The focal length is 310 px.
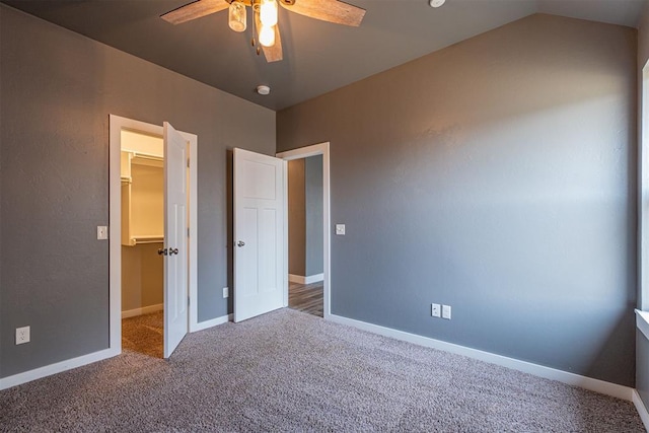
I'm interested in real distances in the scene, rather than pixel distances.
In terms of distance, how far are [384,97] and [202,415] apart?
3.00 m

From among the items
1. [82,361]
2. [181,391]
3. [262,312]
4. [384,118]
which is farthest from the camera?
[262,312]

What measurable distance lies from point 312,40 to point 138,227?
300 centimetres

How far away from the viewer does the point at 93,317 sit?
99.0 inches

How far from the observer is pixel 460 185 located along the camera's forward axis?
2.62 meters

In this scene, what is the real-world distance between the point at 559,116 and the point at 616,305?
4.34 ft

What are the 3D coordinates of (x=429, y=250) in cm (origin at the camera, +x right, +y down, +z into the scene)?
(95, 31, 279)

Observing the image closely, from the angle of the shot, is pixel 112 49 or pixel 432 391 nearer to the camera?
pixel 432 391

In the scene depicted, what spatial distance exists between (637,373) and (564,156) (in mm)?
1445

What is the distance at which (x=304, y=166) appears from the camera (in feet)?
18.7

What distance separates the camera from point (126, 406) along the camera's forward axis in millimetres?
1898

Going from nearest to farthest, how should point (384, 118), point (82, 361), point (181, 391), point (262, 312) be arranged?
point (181, 391), point (82, 361), point (384, 118), point (262, 312)

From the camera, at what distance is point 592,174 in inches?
81.4

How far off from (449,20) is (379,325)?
8.95 ft

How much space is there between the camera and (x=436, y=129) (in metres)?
2.76

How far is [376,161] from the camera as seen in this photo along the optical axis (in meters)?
3.15

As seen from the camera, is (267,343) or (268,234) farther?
(268,234)

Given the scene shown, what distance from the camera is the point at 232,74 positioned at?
10.2ft

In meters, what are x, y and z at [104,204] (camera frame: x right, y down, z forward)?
(-1.83, -0.10, 2.57)

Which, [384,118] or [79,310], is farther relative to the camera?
[384,118]

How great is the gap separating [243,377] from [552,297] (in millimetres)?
2297

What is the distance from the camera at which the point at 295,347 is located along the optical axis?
2.79m

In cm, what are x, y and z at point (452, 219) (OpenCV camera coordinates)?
(111, 3, 266)
